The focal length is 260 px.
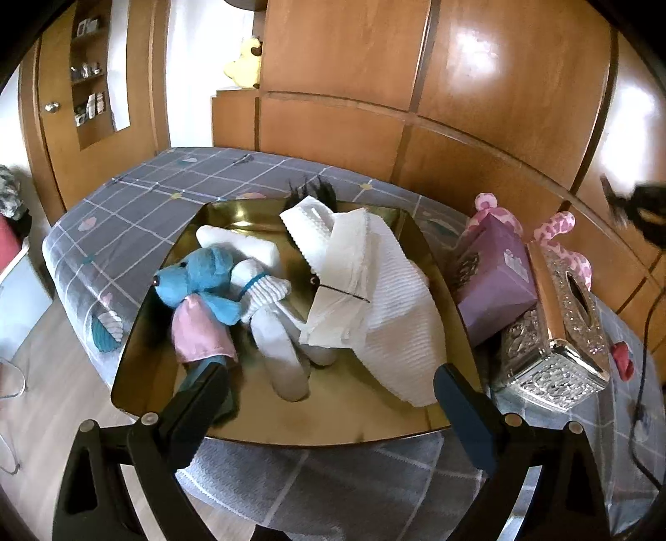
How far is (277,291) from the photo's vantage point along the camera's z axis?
20.2 cm

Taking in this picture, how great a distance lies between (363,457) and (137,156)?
6.407ft

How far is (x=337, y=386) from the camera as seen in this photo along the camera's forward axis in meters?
0.203

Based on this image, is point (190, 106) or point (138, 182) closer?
point (138, 182)

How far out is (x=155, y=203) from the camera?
0.375 meters

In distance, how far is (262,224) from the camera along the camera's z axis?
328mm

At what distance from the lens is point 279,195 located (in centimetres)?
41.0

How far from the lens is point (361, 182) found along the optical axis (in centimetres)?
47.0

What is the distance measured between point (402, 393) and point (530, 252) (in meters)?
0.214

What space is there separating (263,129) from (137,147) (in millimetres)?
1356

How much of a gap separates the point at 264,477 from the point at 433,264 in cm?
24.7

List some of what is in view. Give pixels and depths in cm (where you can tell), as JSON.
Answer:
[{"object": "white towel", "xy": [388, 308], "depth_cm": 21.5}, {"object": "gold tray", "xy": [357, 420], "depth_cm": 18.5}, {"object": "silver tissue box", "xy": [557, 333]}, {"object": "pink spotted plush", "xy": [549, 230]}, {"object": "blue plush toy", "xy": [196, 282], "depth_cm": 19.0}, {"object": "purple box", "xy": [491, 282], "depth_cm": 18.8}]

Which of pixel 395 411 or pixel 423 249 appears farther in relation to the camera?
pixel 423 249

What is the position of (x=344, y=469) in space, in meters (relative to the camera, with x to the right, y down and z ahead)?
(0.010, 0.133, 0.155)

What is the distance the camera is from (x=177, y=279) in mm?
184

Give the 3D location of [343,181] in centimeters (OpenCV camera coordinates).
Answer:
(2.5, -21.3, 46.7)

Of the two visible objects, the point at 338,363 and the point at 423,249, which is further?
the point at 423,249

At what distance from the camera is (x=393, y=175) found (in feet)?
1.669
